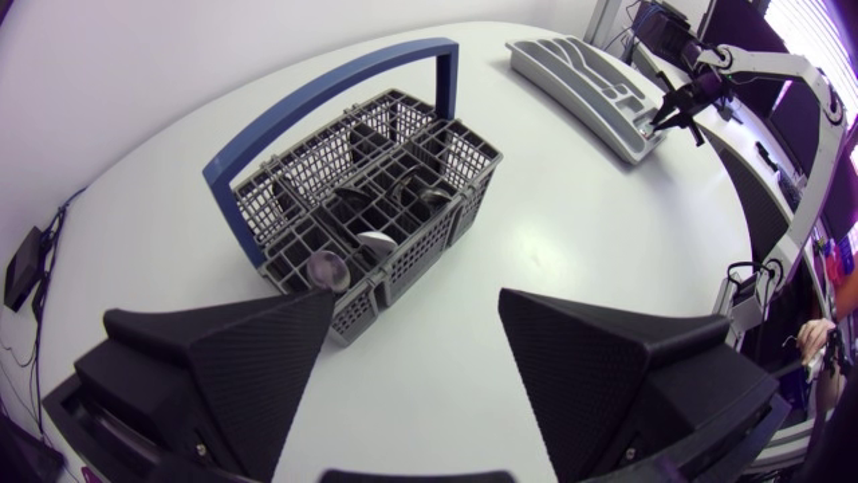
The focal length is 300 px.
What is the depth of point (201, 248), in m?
0.325
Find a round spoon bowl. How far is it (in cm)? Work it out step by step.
Position in the image: (329, 273)
Endpoints: (307, 265), (349, 276)
Span in the image = √((349 − 307)² + (276 − 265)²) = 43 px
Physical span ≈ 2.7 cm
Distance = focal length × physical span ÷ span in the image = 300 × 2.7 ÷ 43 = 18.8 cm
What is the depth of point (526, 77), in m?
0.565
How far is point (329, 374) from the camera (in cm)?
26.6
